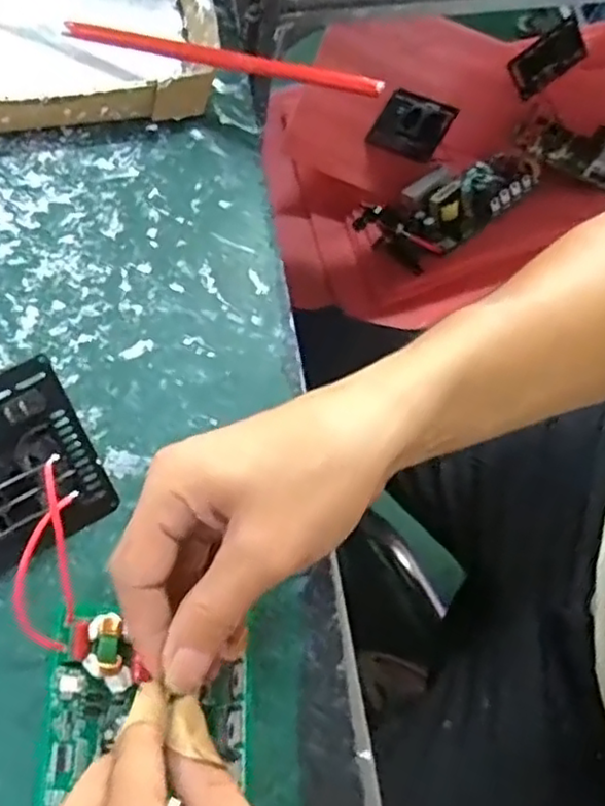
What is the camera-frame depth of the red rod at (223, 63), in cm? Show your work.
Opposite edges: (63, 29), (383, 90)
Real size across the line of sight ≈ 19.3 cm
Size in pixels = √((383 - 63)² + (90 - 29)²) = 326 px
Focal length ≈ 680 px
Depth = focal length · real size / size in pixels = 680 · 19.3 / 326 = 40.3 cm
